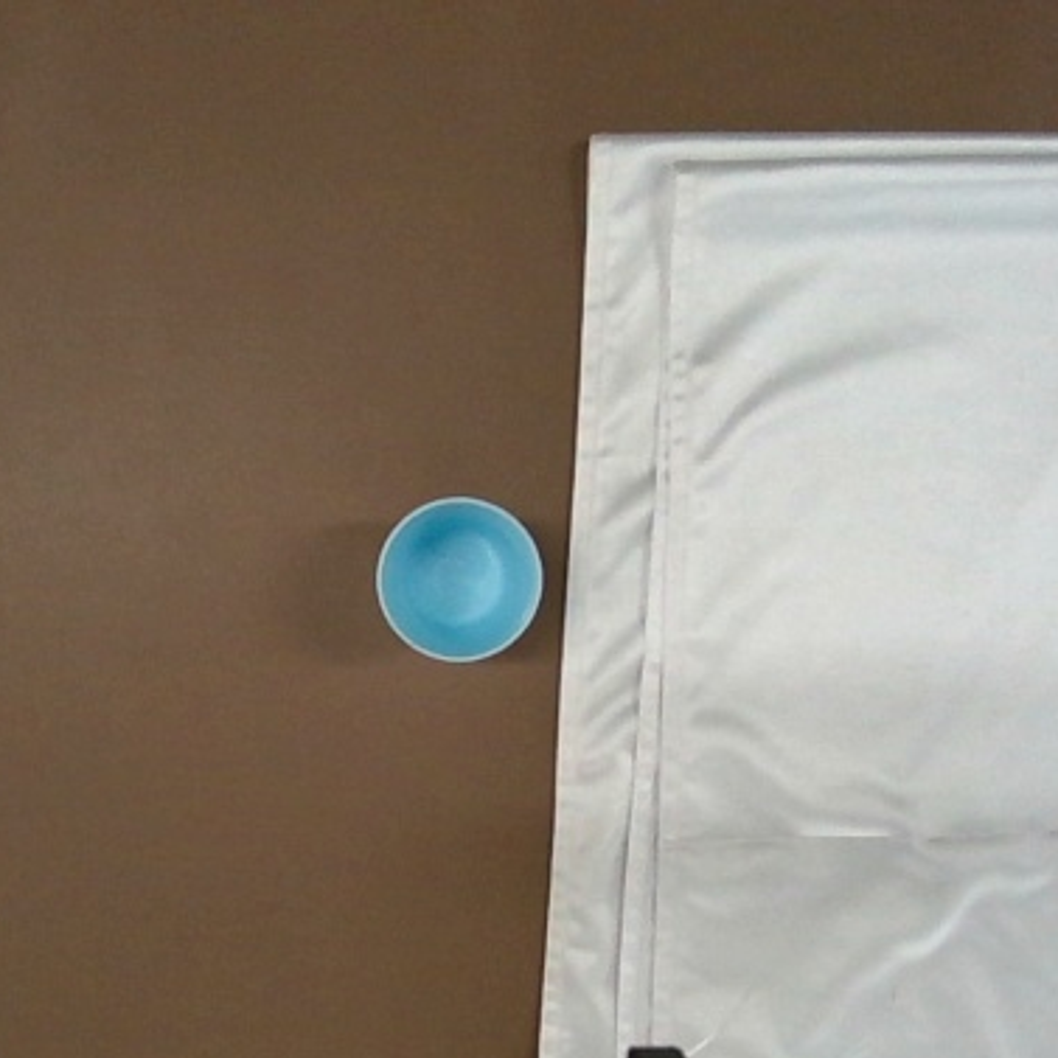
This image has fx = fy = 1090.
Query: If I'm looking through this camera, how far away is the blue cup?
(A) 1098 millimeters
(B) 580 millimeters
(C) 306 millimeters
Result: B
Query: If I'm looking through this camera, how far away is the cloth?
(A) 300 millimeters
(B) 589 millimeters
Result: B
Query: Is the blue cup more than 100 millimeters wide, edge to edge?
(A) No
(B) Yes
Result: A
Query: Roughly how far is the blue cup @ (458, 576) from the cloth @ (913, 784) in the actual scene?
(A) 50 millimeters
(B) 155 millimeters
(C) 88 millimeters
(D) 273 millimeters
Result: D
